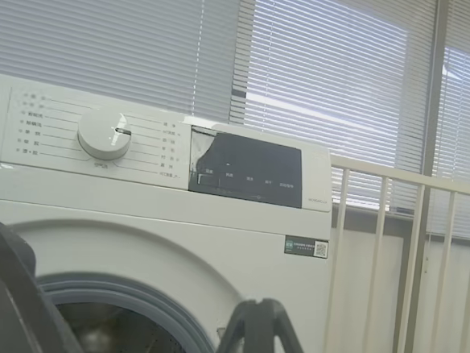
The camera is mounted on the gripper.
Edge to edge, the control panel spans 8.4 cm.
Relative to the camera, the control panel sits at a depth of 40.8 cm.
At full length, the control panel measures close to 36.7 cm.
